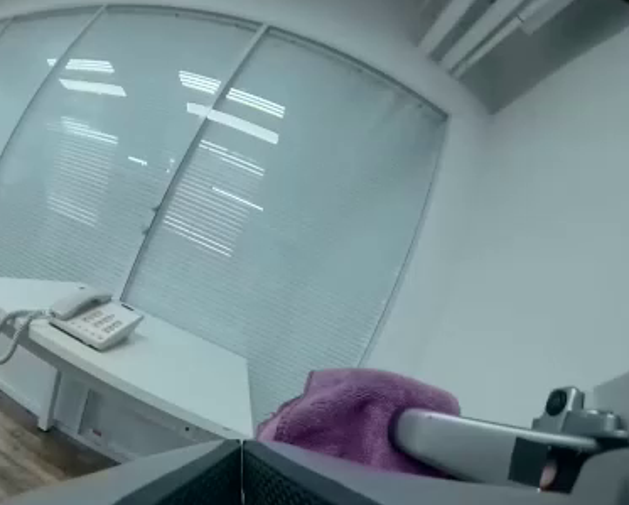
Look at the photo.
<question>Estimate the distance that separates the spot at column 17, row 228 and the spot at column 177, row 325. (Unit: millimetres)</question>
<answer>1006 millimetres</answer>
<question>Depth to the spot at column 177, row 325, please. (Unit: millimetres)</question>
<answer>916 millimetres</answer>
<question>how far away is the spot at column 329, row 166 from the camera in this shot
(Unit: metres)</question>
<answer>1.176 metres</answer>
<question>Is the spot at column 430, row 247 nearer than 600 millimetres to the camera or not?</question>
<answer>no</answer>
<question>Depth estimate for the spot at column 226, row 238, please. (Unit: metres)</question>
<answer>1.017 metres</answer>
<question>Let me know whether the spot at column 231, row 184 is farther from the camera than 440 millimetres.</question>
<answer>yes</answer>
